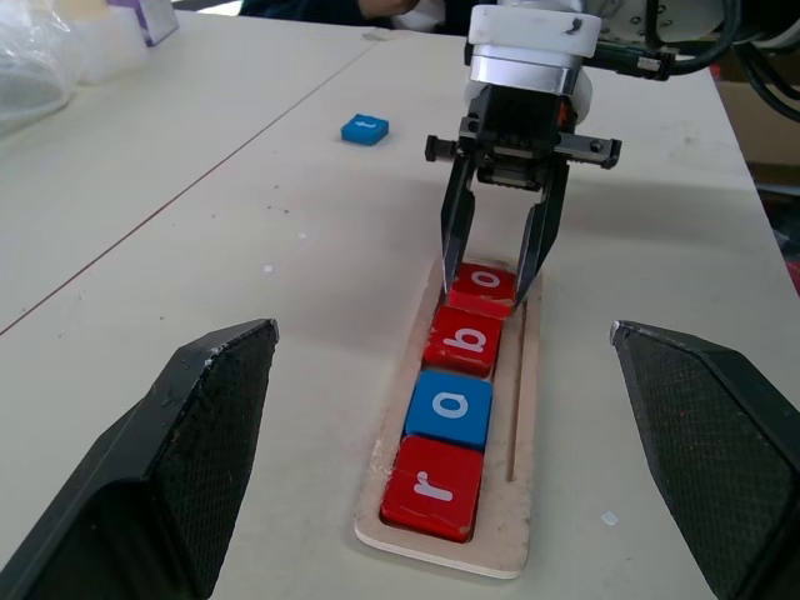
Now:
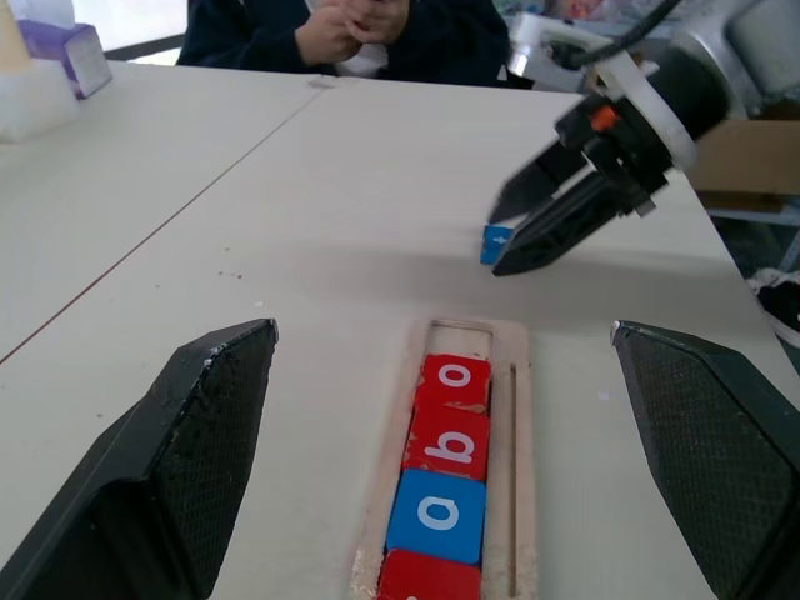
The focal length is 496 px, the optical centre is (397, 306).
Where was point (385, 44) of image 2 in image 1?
[443, 0]
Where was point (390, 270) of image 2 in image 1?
[428, 211]
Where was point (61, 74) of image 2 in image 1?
[134, 21]
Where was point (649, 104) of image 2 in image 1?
moved
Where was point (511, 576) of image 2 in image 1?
[509, 466]
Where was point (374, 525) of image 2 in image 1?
[394, 416]
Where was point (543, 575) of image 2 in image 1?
[538, 469]
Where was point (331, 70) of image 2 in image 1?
[387, 23]
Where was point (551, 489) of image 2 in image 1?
[556, 403]
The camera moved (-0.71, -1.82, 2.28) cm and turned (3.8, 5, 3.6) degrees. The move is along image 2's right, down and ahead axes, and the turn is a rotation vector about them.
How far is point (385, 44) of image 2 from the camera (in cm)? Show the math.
Same point in image 1: (443, 0)
Lens distortion: small
Without the rotation = (443, 0) rotated by (-3.8, -5, -3.6) degrees = (381, 44)
Disparity in x = 381 - 385 = -4 px, too small to triangulate
Depth by eye ~ 76.7 cm
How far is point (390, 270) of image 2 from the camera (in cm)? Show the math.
Same point in image 1: (428, 211)
Lens distortion: small
Without the rotation = (428, 211) rotated by (-3.8, -5, -3.6) degrees = (380, 244)
Disparity in y = 244 - 270 = -26 px
Pixels from centre = 244 - 306 = -62 px
Depth = (focal length * move down - pixels from centre * move ahead) / disparity = (496 * (-1.82) - (-62) * 2.28) / (-26) = (-902.72 - (-141.36)) / (-26) = -761.36 / (-26) = 29.3 cm
